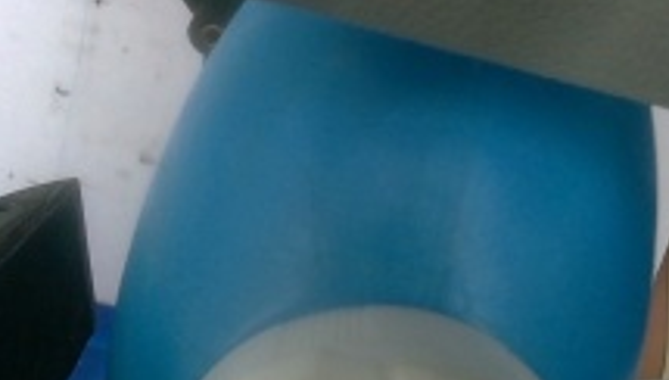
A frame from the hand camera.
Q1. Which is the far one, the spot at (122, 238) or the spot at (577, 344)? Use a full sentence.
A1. Out of the spot at (122, 238) and the spot at (577, 344), the one further from the camera is the spot at (122, 238).

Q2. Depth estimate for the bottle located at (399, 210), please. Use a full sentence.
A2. The z-distance from the camera to the bottle located at (399, 210) is 72 mm.

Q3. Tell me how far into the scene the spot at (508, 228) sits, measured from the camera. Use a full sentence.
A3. From the viewpoint of this photo, the spot at (508, 228) is 73 mm away.

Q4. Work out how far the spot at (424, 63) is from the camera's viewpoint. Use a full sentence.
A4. The estimated depth of the spot at (424, 63) from the camera is 74 mm.

